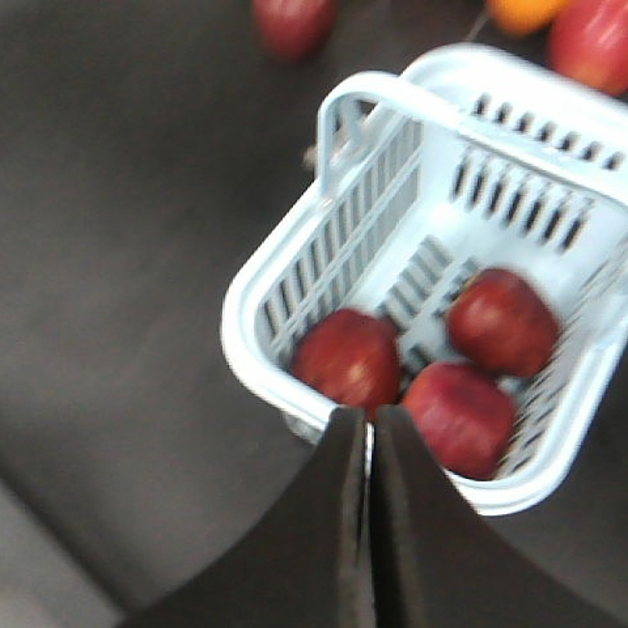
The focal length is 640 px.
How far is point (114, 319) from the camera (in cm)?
50.3
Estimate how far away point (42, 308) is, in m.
0.505
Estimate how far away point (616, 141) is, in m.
0.421
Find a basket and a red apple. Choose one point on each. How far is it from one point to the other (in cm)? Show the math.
Basket: pixel (597, 179), depth: about 26.9 cm
Red apple: pixel (463, 415), depth: about 40.1 cm
Difference across the image: about 12.7 cm
Depth difference = 40.1 - 26.9 = 13.2 cm
Straight-line distance = sqrt(difference across the image^2 + depth difference^2) = sqrt(12.7^2 + 13.2^2) = 18.3 cm
